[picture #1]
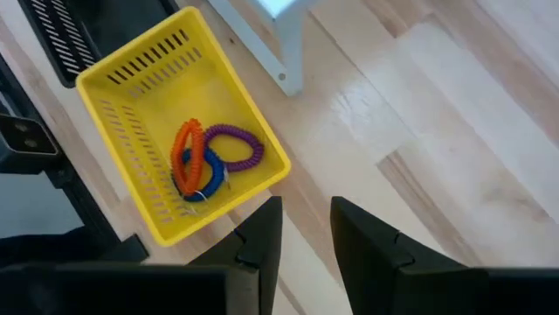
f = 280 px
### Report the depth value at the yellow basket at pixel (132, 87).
0.259 metres.

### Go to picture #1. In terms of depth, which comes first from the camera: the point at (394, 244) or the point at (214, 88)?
The point at (394, 244).

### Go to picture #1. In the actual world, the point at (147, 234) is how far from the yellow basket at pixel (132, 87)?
0.137 metres.

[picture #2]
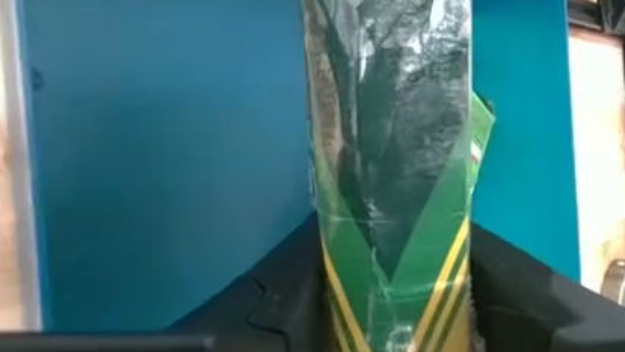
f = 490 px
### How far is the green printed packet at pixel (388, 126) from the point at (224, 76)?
0.140 metres.

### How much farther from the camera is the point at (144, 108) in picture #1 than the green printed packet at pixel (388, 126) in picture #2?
0.206 metres.

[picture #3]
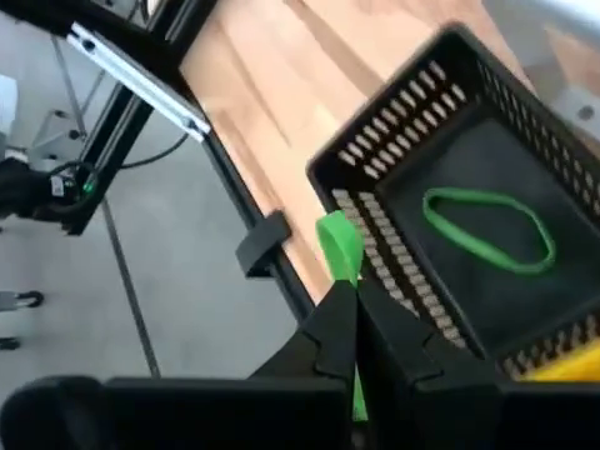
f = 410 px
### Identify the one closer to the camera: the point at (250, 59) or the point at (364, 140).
The point at (364, 140).

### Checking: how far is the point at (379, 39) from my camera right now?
0.290 metres.

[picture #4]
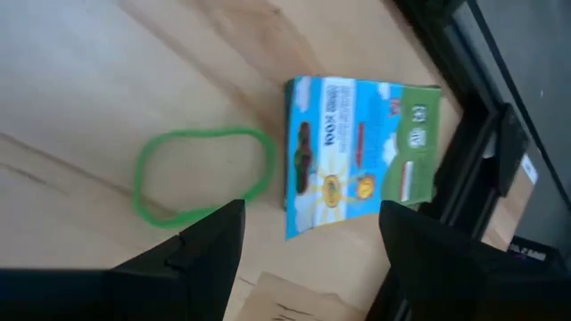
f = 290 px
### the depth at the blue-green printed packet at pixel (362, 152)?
0.159 metres.

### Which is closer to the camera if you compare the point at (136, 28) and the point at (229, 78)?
The point at (136, 28).

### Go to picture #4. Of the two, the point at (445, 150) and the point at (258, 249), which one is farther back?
The point at (445, 150).

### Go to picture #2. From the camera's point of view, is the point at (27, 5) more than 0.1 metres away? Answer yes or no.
Yes.

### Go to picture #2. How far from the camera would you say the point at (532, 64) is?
0.265 metres.

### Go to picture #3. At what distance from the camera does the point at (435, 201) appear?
0.245 metres.

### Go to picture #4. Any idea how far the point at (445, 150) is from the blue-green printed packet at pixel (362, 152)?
0.123 metres.

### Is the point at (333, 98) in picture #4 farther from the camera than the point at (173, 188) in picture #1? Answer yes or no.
No.

